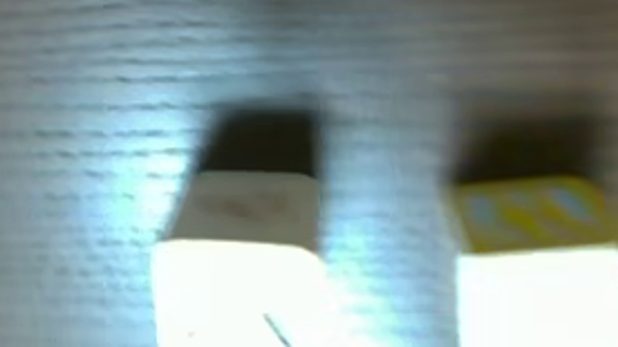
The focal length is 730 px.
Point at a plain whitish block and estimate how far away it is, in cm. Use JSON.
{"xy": [240, 272], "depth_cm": 13.0}
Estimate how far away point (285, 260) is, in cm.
13.0
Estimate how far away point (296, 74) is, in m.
0.145
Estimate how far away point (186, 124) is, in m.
0.150
